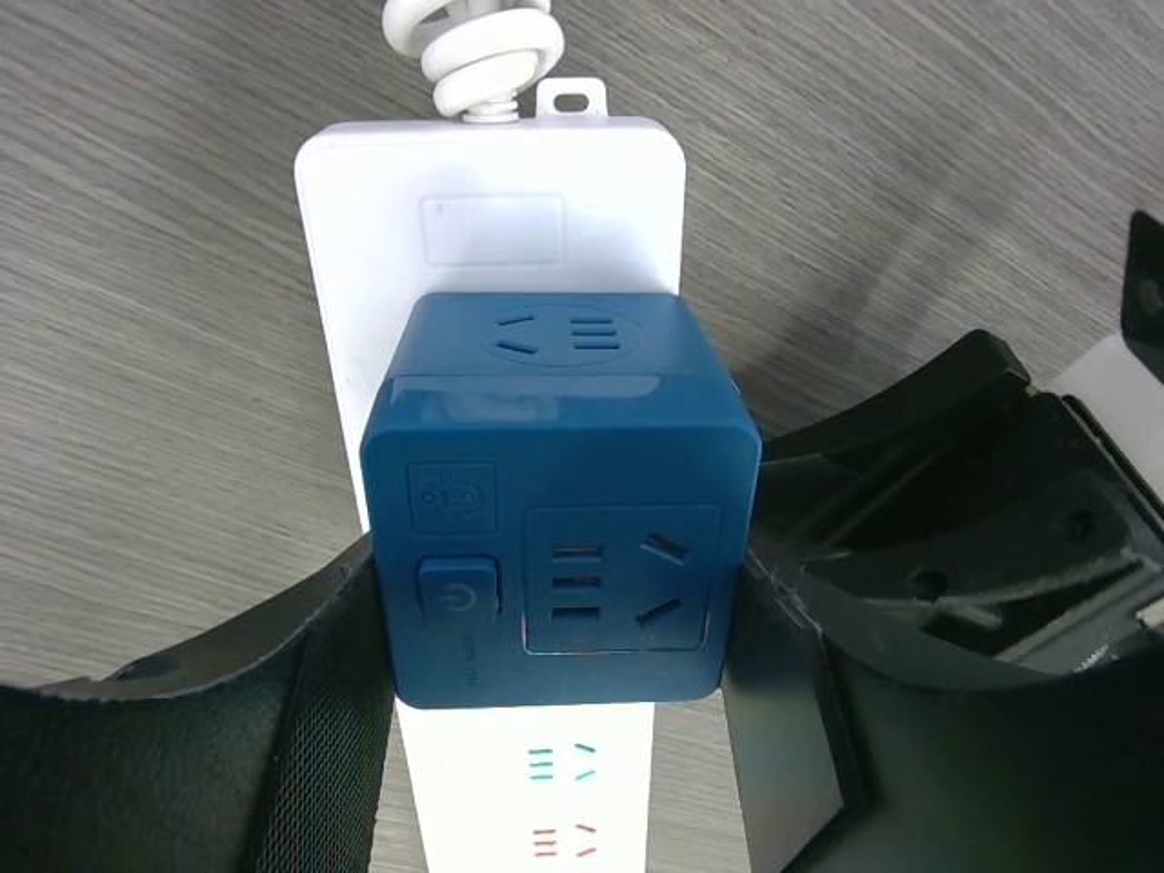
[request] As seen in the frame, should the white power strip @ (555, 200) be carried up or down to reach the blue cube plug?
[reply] down
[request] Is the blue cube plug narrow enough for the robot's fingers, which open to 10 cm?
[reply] yes
